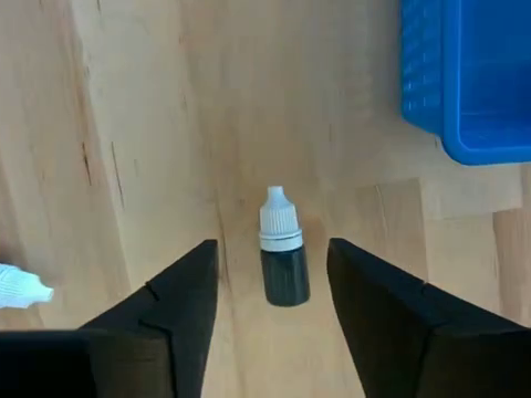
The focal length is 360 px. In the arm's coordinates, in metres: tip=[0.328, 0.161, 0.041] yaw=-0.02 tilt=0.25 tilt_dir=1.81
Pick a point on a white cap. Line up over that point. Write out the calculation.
White cap: pixel (282, 233)
Where the gripper would land: (279, 233)
Gap right in the picture: about 0.001 m
Gap up in the picture: about 0.000 m
Picture right, in the arm's axes = (cos(yaw), sin(yaw)) = (cos(-0.02), sin(-0.02)) = (1.000, -0.020)
Picture up, in the arm's axes = (-sin(yaw), cos(yaw)) = (0.020, 1.000)
Move = gap right * picture right + gap up * picture up = 0.001 * (1.000, -0.020) + 0.000 * (0.020, 1.000) = (0.001, 0.000) m
New position = tip + move = (0.328, 0.161) + (0.001, 0.000) = (0.329, 0.161) m
Distance to move = sqrt(0.001^2 + 0.000^2) = 0.001 m
Lined up to begin with (within 0.02 m)? 0.001 < 0.02, so yes
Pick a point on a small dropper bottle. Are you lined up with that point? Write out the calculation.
Small dropper bottle: pixel (284, 264)
Where the gripper would land: (279, 233)
Gap right in the picture: about 0.002 m
Gap up in the picture: about -0.012 m
Picture right, in the arm's axes = (cos(yaw), sin(yaw)) = (cos(-0.02), sin(-0.02)) = (1.000, -0.020)
Picture up, in the arm's axes = (-sin(yaw), cos(yaw)) = (0.020, 1.000)
Move = gap right * picture right + gap up * picture up = 0.002 * (1.000, -0.020) + (-0.012) * (0.020, 1.000) = (0.002, -0.012) m
New position = tip + move = (0.328, 0.161) + (0.002, -0.012) = (0.330, 0.149) m
Distance to move = sqrt(0.002^2 + (-0.012)^2) = 0.012 m
Lined up (within 0.02 m)? 0.012 < 0.02, so yes
